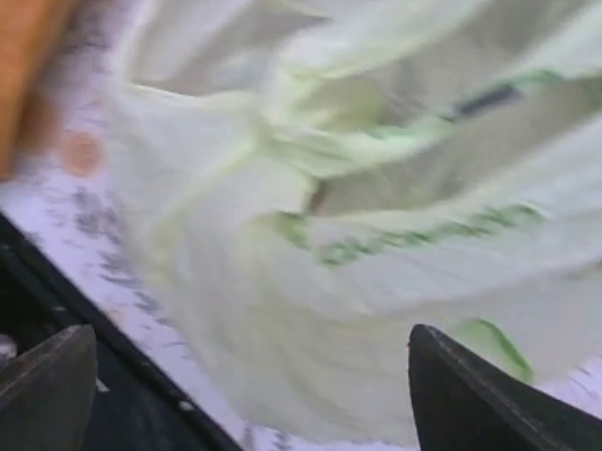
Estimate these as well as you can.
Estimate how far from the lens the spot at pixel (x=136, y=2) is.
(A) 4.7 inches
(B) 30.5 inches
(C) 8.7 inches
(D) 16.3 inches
(D) 16.3 inches
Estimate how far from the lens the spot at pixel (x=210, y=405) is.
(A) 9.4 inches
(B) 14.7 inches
(B) 14.7 inches
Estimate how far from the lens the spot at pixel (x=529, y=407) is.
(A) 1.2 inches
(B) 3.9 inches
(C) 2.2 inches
(B) 3.9 inches
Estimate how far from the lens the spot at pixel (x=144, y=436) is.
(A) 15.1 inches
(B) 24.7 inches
(A) 15.1 inches
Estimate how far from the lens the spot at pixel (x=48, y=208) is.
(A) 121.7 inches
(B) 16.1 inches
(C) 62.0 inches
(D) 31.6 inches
(B) 16.1 inches
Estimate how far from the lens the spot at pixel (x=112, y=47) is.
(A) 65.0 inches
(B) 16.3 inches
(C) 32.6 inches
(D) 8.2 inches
(B) 16.3 inches
